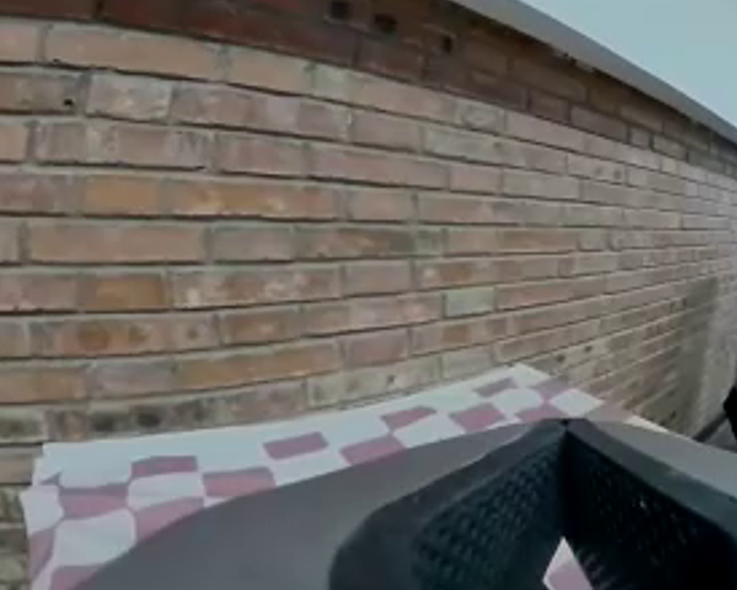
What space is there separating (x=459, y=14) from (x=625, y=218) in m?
0.666

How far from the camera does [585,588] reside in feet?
1.046

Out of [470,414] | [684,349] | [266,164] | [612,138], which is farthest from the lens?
[684,349]

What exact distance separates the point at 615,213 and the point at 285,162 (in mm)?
773

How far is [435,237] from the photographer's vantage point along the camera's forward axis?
698 mm

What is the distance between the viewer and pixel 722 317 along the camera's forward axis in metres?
1.278

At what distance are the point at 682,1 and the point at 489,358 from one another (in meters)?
1.001

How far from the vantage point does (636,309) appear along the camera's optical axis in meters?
0.983

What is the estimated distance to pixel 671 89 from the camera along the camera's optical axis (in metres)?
0.691

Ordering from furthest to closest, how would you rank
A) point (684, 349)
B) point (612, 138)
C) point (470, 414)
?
1. point (684, 349)
2. point (612, 138)
3. point (470, 414)

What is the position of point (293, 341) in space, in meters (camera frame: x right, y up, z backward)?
(-0.112, -0.069, -0.655)

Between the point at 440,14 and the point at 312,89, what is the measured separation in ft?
0.858

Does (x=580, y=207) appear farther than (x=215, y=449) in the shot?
Yes

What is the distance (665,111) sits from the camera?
86.1cm

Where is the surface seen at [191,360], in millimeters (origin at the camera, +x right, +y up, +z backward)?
(-247, -92, -610)

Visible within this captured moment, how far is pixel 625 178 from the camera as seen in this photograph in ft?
2.796

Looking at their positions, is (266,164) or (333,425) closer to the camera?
(266,164)

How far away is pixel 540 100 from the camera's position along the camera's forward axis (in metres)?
0.708

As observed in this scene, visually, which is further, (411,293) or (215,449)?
(411,293)

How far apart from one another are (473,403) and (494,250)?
286 millimetres

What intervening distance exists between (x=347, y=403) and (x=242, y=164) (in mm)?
395

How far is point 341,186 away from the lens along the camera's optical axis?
0.624m

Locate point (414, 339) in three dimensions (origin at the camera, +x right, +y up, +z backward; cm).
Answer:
(7.6, -7.7, -72.8)
